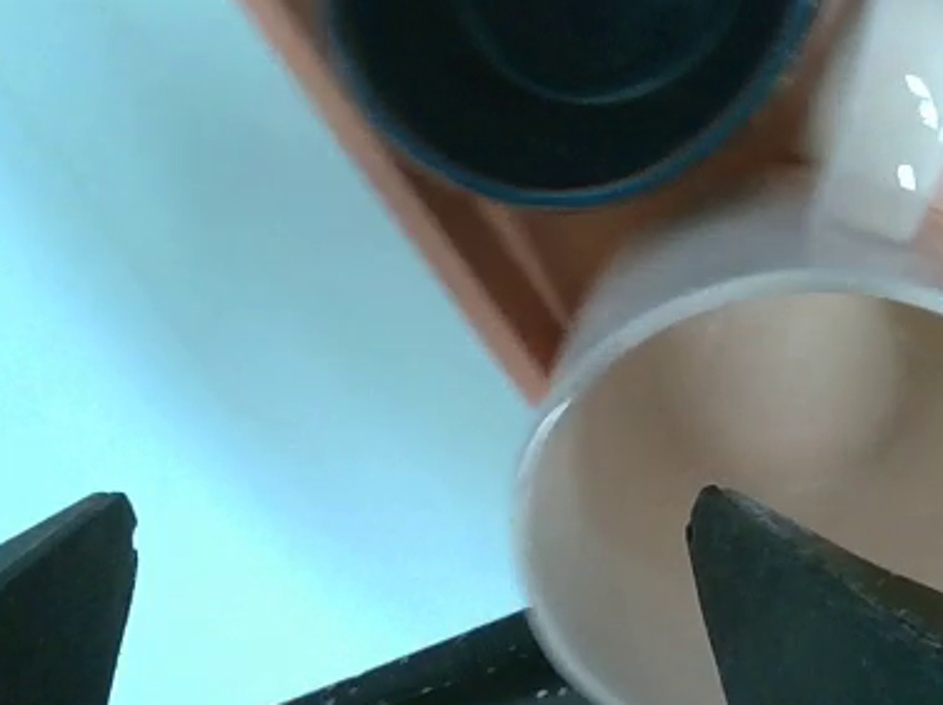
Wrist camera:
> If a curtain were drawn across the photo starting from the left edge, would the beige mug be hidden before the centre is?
no
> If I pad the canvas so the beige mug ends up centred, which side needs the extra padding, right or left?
right
